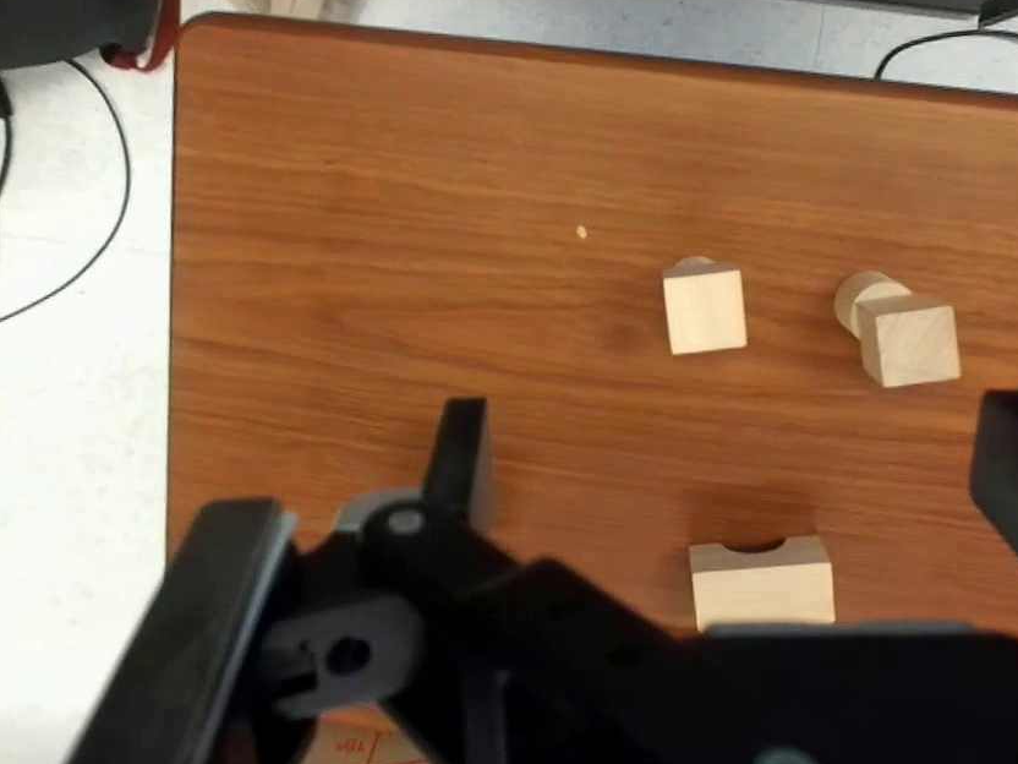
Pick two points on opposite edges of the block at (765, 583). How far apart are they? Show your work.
Physical size ≈ 6.3 cm
Opposite edges: (693, 589), (832, 578)
Size in the image = √((832 − 693)² + (589 − 578)²) = 139 px
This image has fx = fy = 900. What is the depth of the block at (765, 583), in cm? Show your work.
Depth = focal length × physical size / size in the image = 900 × 6.3 / 139 = 40.8 cm
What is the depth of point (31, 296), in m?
1.211
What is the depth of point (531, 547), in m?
0.445
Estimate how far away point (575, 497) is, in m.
0.437
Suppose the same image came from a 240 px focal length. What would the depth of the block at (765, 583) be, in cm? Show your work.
Depth = focal length × physical size / size in the image = 240 × 6.3 / 139 = 10.9 cm
